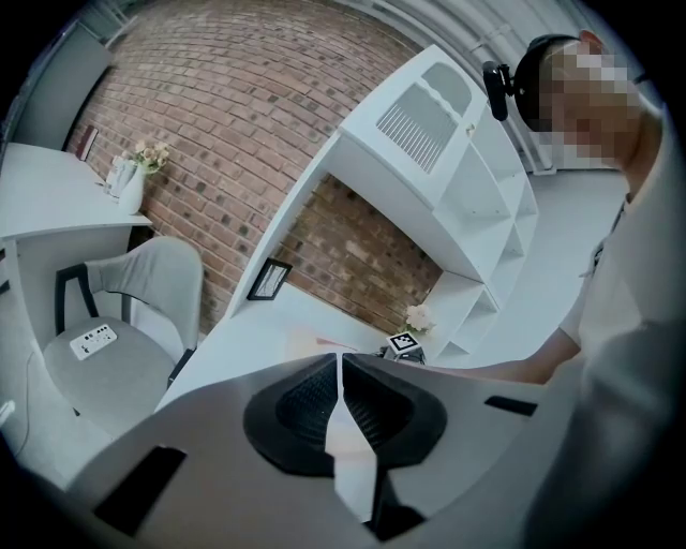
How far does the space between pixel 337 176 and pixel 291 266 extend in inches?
14.44

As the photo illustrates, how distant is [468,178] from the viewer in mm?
495

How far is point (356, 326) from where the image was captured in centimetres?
70.0

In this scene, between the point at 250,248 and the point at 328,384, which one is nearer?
the point at 328,384

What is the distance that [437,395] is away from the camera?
0.051 meters

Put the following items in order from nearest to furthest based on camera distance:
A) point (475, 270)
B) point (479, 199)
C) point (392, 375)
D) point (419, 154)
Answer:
1. point (392, 375)
2. point (419, 154)
3. point (475, 270)
4. point (479, 199)

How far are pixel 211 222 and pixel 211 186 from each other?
0.499 ft

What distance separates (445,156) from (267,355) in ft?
2.253

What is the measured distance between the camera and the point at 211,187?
1.681 ft

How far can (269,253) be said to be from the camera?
1.549 feet

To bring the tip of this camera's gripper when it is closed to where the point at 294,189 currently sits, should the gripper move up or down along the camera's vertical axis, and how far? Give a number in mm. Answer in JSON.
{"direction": "up", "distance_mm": 232}

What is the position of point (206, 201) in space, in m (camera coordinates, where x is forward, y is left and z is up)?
(0.521, 0.542, 0.300)

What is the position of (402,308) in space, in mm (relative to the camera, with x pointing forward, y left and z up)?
(834, -344, -185)

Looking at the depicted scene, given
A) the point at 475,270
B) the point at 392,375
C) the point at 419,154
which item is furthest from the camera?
the point at 475,270

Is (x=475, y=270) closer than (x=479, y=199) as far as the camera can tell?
Yes

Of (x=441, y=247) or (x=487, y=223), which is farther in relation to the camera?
(x=487, y=223)

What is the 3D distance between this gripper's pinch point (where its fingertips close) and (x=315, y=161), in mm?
358

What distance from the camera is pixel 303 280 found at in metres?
0.687

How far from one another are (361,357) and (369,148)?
39.6 centimetres

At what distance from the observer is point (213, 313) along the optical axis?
2.076 ft

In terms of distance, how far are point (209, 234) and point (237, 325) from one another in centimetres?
45.4

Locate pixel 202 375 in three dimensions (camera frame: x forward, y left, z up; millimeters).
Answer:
(193, 226, -169)

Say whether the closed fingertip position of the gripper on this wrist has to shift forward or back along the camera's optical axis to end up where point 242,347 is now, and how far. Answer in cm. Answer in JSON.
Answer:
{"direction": "forward", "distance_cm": 19.9}

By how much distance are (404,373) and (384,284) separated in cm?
72.5

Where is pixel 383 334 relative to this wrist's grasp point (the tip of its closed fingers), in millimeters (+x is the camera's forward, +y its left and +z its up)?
(640, -208, -240)

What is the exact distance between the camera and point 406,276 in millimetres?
788

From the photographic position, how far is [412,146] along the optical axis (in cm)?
32.9
